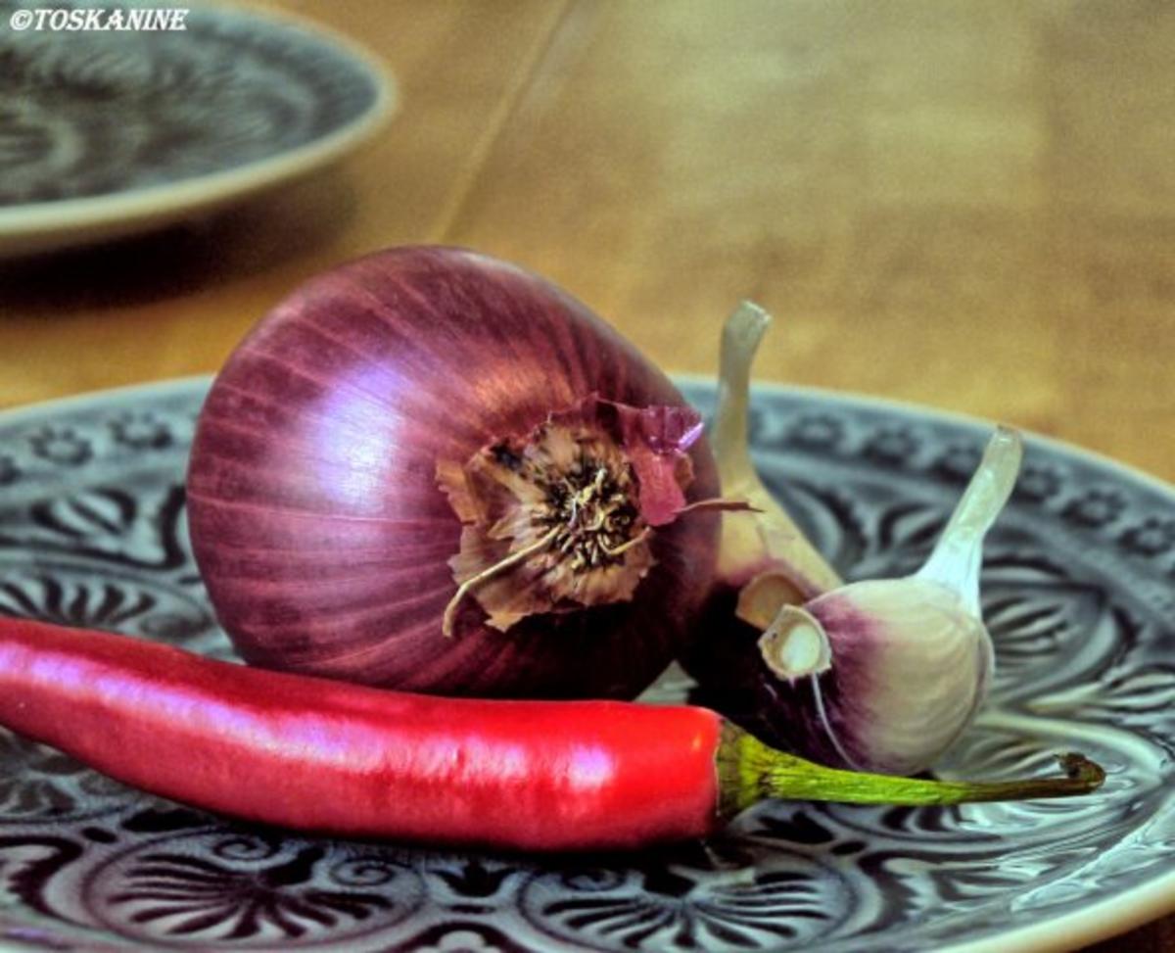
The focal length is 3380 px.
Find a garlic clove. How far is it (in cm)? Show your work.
Location: (905, 641)
Edge pixels: (836, 751), (1020, 441)
Apparent size = √((1020 - 836)² + (751 - 441)²) = 360 px
Physical size ≈ 4.8 cm
Depth = focal length · physical size / apparent size = 3380 · 4.8 / 360 = 45.1 cm
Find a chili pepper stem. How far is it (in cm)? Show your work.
Location: (859, 787)
Edge pixels: (718, 774), (1095, 787)
Apparent size = √((1095 - 718)² + (787 - 774)²) = 377 px
Physical size ≈ 4.7 cm
Depth = focal length · physical size / apparent size = 3380 · 4.7 / 377 = 42.1 cm
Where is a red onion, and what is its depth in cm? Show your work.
Location: (451, 487)
Edge pixels: (202, 425), (715, 547)
Apparent size = √((715 - 202)² + (547 - 425)²) = 527 px
Physical size ≈ 6.8 cm
Depth = focal length · physical size / apparent size = 3380 · 6.8 / 527 = 43.6 cm
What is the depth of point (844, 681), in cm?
44.3
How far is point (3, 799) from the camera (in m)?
0.437
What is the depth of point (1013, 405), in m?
0.638
